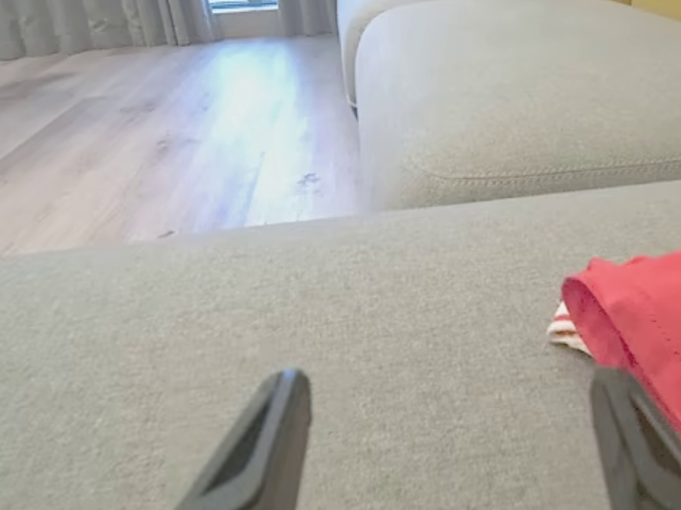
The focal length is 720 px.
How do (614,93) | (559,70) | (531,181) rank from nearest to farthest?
1. (531,181)
2. (614,93)
3. (559,70)

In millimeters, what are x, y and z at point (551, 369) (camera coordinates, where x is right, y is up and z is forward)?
(78, -42, 253)

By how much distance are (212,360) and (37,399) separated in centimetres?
6.6

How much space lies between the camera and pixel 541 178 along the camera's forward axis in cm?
60.3

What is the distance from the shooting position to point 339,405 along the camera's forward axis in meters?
0.253

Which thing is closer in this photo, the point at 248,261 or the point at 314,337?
the point at 314,337

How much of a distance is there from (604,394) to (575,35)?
0.964 m

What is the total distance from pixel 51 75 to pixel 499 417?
10.755ft

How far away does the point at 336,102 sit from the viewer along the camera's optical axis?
2.343 meters

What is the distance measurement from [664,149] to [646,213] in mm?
270

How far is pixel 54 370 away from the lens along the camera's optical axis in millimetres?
304

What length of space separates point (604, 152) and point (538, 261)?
1.072 feet

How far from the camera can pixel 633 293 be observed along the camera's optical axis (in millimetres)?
235

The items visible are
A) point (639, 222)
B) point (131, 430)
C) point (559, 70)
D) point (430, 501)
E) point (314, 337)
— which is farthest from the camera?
point (559, 70)

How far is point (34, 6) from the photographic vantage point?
365.7cm

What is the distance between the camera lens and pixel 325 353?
28.4cm

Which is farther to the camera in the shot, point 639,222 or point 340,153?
point 340,153

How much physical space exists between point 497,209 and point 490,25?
76.6 cm

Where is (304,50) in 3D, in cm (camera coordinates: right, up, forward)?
(-14.4, 88.3, 325.6)

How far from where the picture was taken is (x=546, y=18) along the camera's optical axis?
1.118 metres

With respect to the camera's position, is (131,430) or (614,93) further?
(614,93)

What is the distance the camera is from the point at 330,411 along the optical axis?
0.250 m

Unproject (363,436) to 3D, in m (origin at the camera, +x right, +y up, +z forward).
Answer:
(0.008, -0.061, 0.236)
